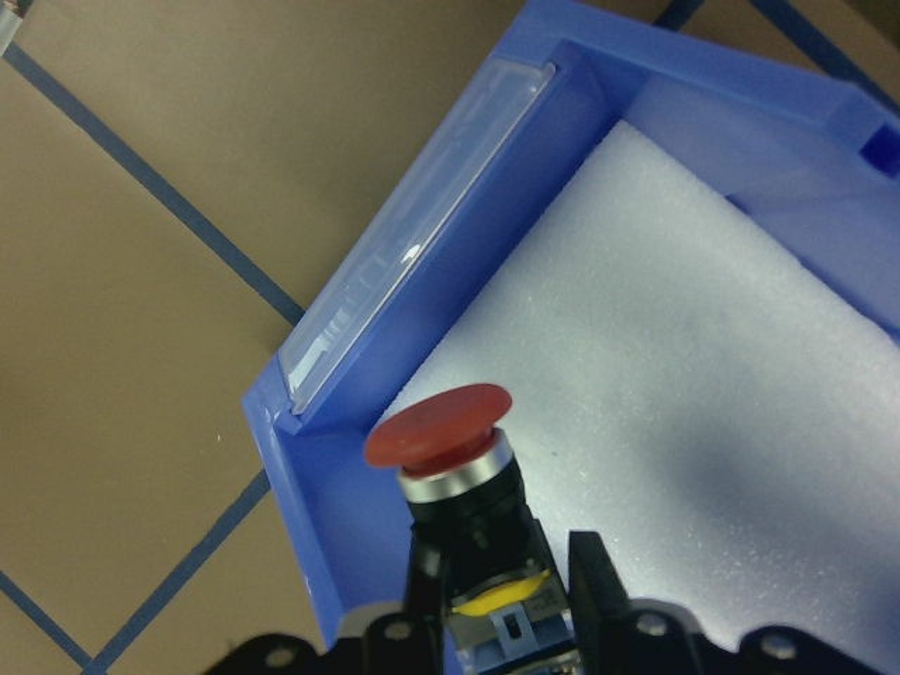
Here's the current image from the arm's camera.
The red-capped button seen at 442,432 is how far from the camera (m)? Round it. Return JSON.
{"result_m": 0.15}
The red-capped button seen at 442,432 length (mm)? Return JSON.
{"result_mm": 36}
